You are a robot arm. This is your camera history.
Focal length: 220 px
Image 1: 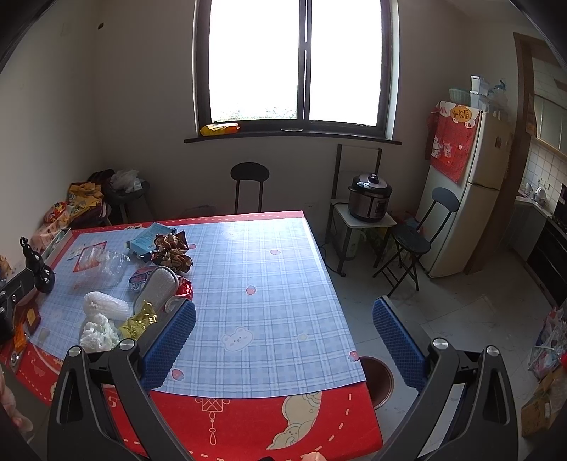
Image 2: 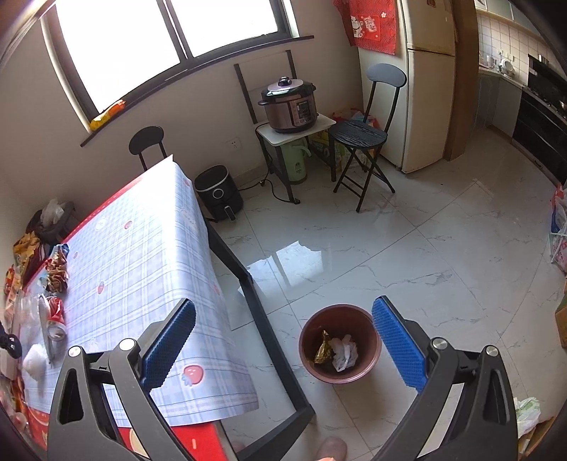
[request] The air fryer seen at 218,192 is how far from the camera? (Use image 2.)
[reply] 122cm
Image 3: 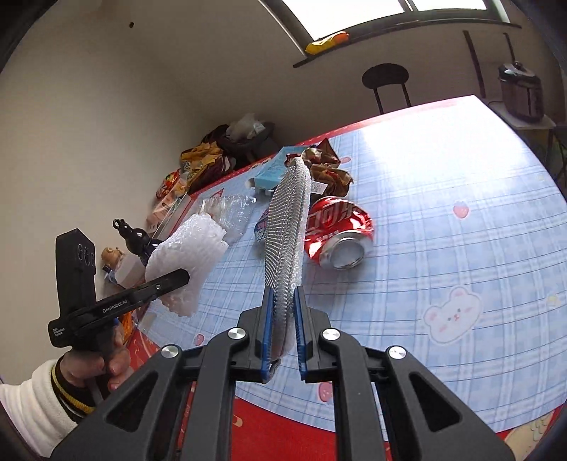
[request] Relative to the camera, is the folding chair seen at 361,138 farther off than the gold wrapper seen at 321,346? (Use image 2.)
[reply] yes
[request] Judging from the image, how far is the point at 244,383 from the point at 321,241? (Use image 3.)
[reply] 22cm
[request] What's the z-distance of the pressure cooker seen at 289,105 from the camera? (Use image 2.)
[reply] 91cm
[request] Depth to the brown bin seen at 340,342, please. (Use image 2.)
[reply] 70cm
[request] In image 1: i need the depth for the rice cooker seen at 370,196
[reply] 124cm
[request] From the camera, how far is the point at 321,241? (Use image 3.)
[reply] 27cm
